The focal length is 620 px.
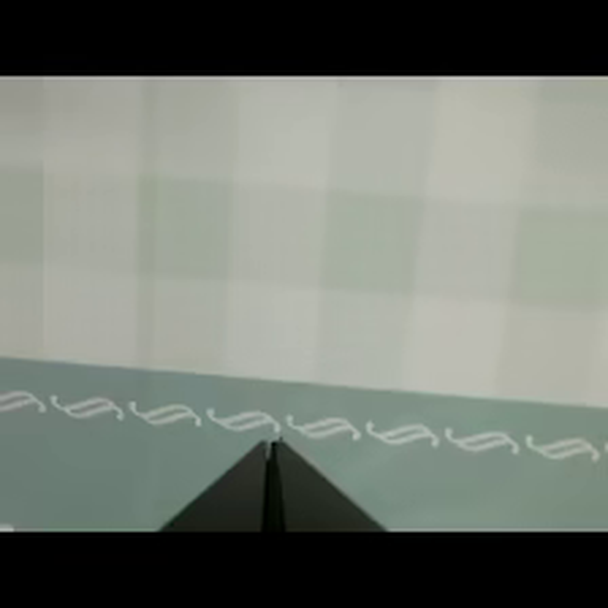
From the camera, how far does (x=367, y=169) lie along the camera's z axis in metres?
0.271

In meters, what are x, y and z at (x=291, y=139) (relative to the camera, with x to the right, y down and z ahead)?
(0.012, -0.086, 0.269)

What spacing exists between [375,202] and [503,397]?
108 millimetres

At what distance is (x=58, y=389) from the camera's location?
0.964 feet

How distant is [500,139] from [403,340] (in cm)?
9.6

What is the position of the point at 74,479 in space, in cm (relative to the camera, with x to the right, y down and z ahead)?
(-9.2, 6.8, 30.1)

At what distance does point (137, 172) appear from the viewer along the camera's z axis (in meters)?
0.274

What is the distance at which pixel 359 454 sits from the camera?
0.966ft

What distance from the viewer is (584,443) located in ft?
0.948

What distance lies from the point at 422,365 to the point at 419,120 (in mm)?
108

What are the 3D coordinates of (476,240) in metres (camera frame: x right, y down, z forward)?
(0.094, -0.043, 0.275)

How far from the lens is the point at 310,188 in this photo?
0.273m

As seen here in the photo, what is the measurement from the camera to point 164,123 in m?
0.269

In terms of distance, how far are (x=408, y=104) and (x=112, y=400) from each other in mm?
187

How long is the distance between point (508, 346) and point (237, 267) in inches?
5.06

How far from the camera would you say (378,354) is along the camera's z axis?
11.28 inches

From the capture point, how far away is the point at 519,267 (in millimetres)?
277

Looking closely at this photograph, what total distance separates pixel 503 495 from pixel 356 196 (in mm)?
156
